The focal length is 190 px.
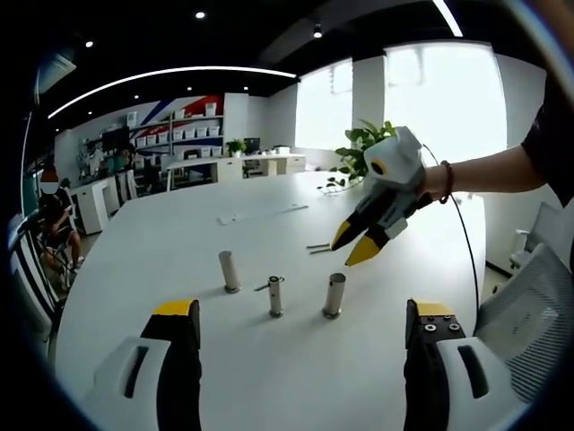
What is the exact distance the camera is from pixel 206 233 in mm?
438

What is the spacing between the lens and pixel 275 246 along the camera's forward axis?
1.303 feet

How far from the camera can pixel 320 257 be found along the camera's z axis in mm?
363

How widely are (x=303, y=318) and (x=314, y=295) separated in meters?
0.046

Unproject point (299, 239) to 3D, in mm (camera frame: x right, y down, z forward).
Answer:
(1, 47, 429)

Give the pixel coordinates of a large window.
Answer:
(439,98)

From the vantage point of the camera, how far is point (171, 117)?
352.2 cm

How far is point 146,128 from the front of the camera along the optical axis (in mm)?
3342

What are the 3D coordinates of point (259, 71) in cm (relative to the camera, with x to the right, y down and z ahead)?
(-84.3, -318.9, 315.6)

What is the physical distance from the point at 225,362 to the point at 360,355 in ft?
0.499

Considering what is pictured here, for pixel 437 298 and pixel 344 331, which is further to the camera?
pixel 437 298

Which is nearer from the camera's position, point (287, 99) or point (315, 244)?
point (315, 244)

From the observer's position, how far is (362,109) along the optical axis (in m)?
2.678

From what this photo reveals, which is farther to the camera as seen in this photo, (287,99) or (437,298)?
(287,99)

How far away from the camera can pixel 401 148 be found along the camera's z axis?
20.3cm

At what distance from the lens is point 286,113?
181.20 inches

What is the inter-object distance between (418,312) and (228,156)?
152.00 inches

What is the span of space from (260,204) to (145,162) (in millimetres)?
4704
